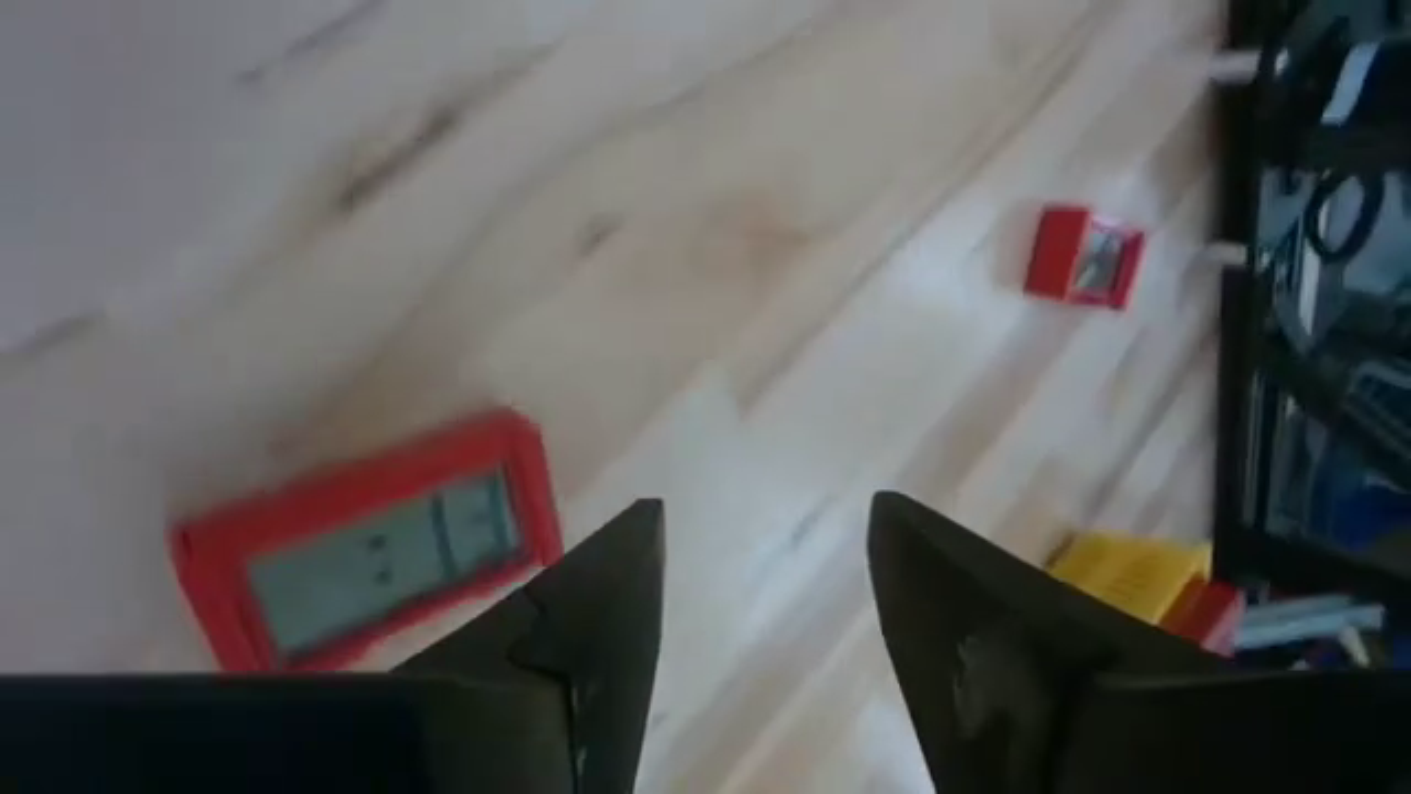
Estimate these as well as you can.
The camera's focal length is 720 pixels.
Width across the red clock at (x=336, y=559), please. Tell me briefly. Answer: Just about 34 millimetres.
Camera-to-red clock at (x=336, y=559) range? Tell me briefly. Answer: It's 128 millimetres away.
